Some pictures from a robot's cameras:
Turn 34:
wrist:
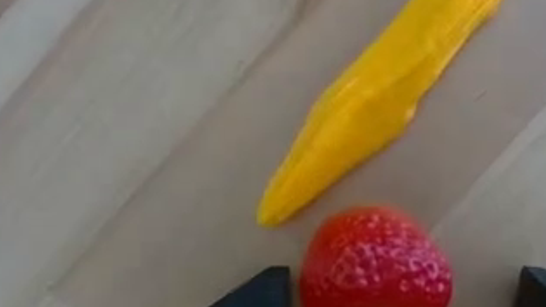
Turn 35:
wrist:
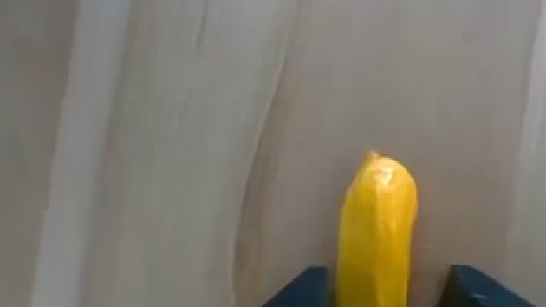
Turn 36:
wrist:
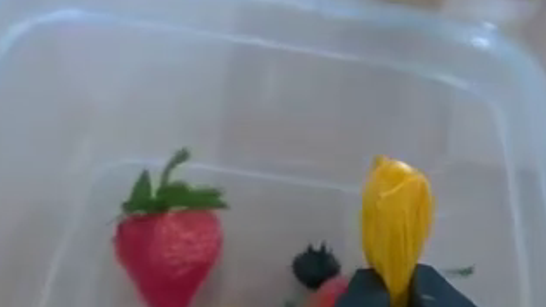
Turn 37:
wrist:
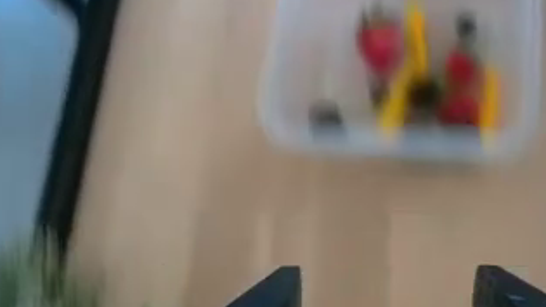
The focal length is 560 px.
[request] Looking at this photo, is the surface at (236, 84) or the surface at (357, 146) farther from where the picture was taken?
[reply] The surface at (236, 84), I'd say.
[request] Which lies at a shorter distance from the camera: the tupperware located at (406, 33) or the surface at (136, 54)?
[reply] It looks like the tupperware located at (406, 33) is nearer.
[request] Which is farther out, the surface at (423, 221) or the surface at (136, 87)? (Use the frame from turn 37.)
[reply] I think the surface at (136, 87).
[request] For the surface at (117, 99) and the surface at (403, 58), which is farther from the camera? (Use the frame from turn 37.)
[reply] Probably the surface at (117, 99).
